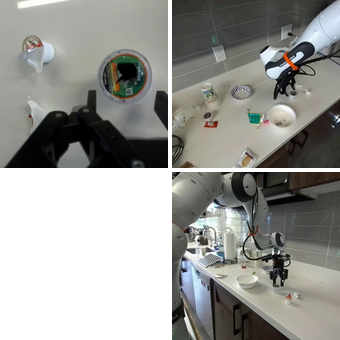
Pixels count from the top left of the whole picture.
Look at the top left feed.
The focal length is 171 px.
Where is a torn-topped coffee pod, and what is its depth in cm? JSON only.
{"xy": [126, 84], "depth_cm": 15.0}
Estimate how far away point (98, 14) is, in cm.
20.9
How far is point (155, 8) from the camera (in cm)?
18.6
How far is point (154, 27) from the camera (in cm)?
18.6
